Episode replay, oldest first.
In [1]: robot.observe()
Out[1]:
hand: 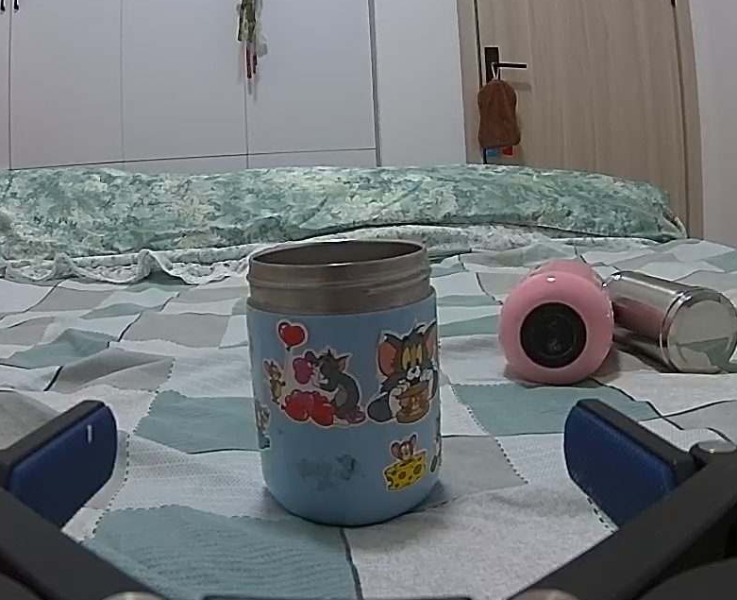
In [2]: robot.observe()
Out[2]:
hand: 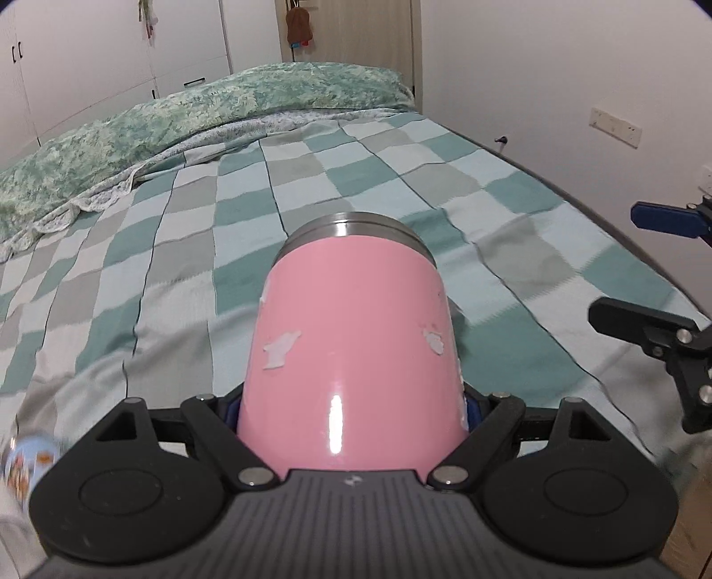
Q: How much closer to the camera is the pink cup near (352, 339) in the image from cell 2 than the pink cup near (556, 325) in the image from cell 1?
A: 15.1 inches.
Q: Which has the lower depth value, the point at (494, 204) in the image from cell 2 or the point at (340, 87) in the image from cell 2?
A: The point at (494, 204) in the image from cell 2.
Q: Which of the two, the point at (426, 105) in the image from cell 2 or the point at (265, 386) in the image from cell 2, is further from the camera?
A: The point at (426, 105) in the image from cell 2.
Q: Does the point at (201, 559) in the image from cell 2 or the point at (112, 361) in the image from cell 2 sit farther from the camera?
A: The point at (112, 361) in the image from cell 2.
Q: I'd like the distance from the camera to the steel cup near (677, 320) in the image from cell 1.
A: About 18.4 inches.
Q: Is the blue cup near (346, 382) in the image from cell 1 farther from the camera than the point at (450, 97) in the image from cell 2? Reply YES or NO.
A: NO.
